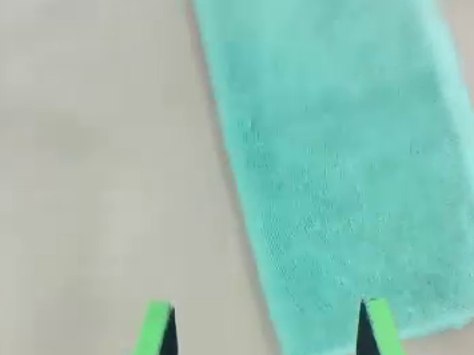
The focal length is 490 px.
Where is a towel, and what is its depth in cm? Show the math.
Position in the image: (349, 111)
Edge pixels: (228, 155), (468, 94)
Apparent span = √((468 − 228)² + (155 − 94)²) = 248 px
Actual span ≈ 19.0 cm
Distance = focal length × actual span / apparent span = 490 × 19.0 / 248 = 37.5 cm
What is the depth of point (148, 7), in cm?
38.6
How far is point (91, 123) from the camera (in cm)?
39.3
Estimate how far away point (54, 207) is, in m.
0.40
